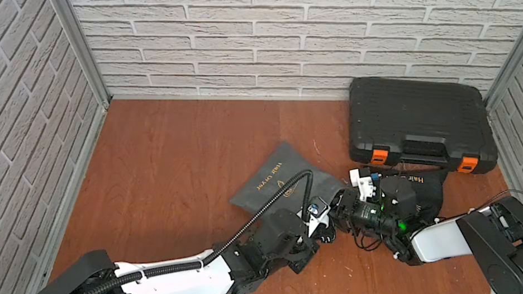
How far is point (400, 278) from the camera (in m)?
0.89
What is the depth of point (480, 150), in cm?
101.7
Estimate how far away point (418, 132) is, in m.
1.06
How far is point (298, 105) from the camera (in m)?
1.22
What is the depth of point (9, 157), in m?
0.83
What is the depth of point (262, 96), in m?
1.26
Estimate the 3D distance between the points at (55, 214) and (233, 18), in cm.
67.4
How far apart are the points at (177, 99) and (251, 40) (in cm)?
31.1
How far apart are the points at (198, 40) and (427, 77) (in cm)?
67.8
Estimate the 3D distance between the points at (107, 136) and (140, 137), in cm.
10.2
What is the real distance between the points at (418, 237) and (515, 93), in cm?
70.2
